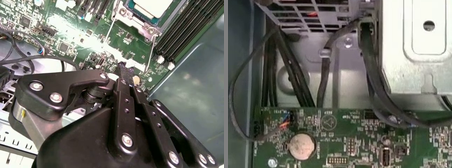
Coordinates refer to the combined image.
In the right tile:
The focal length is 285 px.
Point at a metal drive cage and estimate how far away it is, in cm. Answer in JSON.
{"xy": [429, 31], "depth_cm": 14.8}
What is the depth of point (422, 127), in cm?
22.6
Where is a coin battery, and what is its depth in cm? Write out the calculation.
Position in the image: (301, 146)
Endpoints: (292, 155), (312, 136)
Apparent size = √((312 - 292)² + (155 - 136)²) = 28 px
Physical size ≈ 2.2 cm
Distance from the camera = focal length · physical size / apparent size = 285 · 2.2 / 28 = 22.4 cm
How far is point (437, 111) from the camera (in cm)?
22.6
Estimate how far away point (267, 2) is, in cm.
16.3
